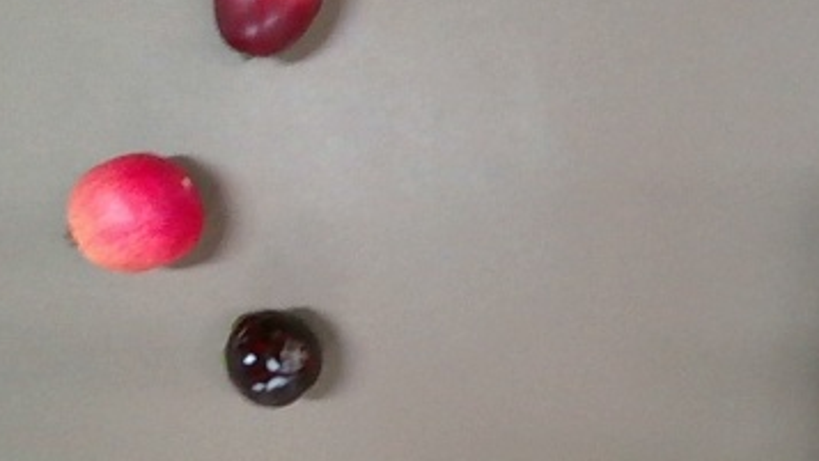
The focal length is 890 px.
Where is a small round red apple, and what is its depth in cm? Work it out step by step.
Pixel: (138, 216)
Edges: (70, 229), (199, 197)
Size in the image = √((199 - 70)² + (229 - 197)²) = 133 px
True size ≈ 7.9 cm
Distance from the camera = focal length · true size / size in the image = 890 · 7.9 / 133 = 52.9 cm
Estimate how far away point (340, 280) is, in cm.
58.2
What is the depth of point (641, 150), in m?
0.541
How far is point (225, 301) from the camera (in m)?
0.598
